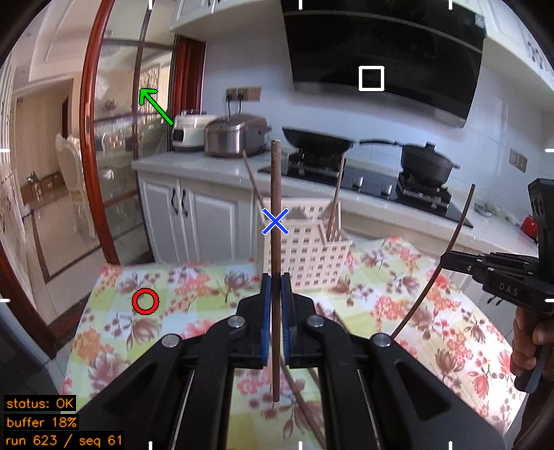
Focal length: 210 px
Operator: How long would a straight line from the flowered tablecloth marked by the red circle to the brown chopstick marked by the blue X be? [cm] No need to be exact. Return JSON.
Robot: {"result_cm": 32}
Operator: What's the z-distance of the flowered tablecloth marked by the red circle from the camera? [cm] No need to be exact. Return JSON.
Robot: {"result_cm": 31}
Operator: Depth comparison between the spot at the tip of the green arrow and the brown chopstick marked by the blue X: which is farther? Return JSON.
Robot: {"result": "spot at the tip of the green arrow"}
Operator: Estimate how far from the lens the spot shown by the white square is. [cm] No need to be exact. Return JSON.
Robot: {"result_cm": 72}
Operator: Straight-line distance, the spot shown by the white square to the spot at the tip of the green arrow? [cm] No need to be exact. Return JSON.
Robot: {"result_cm": 130}
